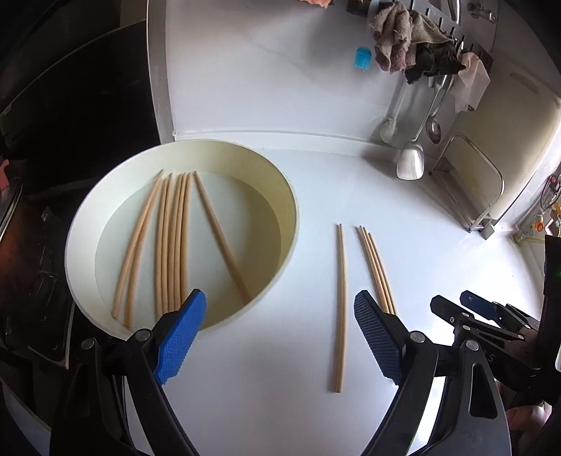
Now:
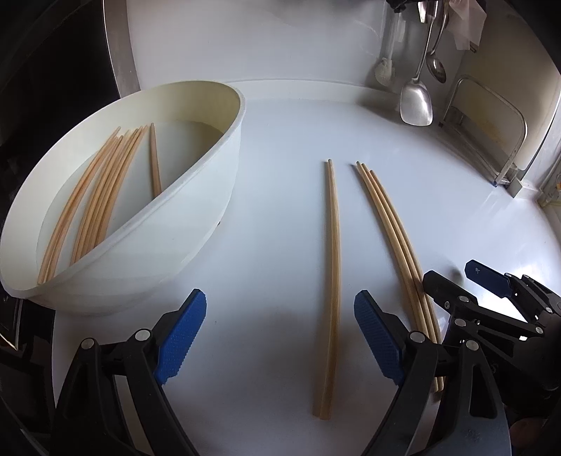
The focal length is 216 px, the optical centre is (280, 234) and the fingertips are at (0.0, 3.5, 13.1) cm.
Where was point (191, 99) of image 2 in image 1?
[232, 159]
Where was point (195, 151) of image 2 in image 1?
[242, 205]
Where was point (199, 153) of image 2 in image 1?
[245, 207]
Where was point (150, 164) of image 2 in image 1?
[206, 210]
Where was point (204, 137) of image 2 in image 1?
[246, 194]
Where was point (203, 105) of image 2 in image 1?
[244, 167]
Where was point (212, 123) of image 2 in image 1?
[251, 183]
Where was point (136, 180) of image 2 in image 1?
[198, 222]
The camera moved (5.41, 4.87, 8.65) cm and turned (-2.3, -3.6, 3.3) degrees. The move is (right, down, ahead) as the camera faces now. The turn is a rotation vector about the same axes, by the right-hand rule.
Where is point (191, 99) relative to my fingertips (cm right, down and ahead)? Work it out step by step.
Match in image 1: (232, 159)
Lens distortion: too large to triangulate
Depth ≈ 21.0 cm
Right of the camera ≈ -10.9 cm
Down from the camera ≈ -16.5 cm
From the fingertips = (right, down, depth) − fingertips = (-10.9, -16.5, 21.0) − (0.0, 3.5, 13.1) = (-10.9, -20.0, 7.9) cm
Between the fingers? no
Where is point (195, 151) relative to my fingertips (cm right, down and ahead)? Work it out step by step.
Match in image 1: (242, 205)
Lens distortion: too large to triangulate
Depth ≈ 19.3 cm
Right of the camera ≈ -8.5 cm
Down from the camera ≈ -8.3 cm
From the fingertips = (right, down, depth) − fingertips = (-8.5, -8.3, 19.3) − (0.0, 3.5, 13.1) = (-8.5, -11.8, 6.2) cm
Between the fingers? no
